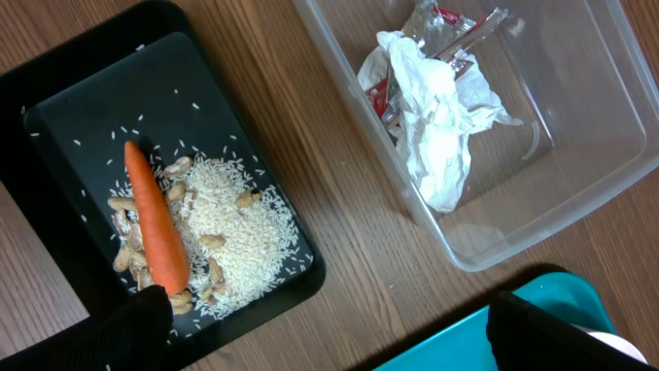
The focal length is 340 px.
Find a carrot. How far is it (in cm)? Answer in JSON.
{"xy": [168, 263], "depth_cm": 28.1}
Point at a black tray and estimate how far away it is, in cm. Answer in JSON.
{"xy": [78, 93], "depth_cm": 29.1}
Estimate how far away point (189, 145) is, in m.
0.300
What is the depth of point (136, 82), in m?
0.294
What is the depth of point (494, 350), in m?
0.092
